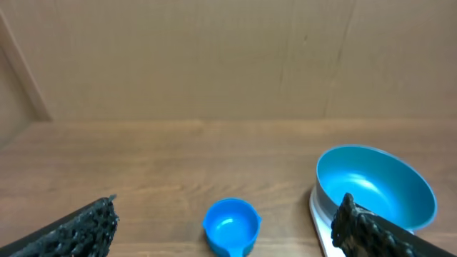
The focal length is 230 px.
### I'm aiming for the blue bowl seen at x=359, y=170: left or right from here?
From what I can see, right.

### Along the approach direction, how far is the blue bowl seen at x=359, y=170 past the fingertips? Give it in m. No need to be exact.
Still 0.29 m.

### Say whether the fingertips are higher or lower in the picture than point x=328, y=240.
The fingertips are higher in the picture.

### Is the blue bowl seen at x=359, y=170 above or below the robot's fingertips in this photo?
The blue bowl seen at x=359, y=170 appears above the robot's fingertips in the photo.

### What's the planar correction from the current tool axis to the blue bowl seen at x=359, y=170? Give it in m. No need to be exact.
Move the gripper 0.25 m to the right and 0.19 m down.

